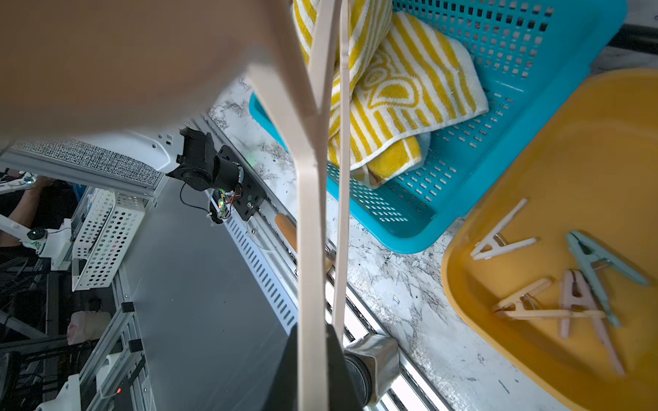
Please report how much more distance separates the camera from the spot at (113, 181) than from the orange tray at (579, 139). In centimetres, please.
about 37.2 cm
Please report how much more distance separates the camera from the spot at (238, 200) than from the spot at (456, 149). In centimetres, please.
about 17.6 cm
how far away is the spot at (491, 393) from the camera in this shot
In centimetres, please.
about 26.9 cm
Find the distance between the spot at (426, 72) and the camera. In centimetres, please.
about 30.9 cm
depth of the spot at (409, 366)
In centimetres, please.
about 30.9 cm
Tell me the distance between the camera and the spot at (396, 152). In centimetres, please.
about 31.0 cm
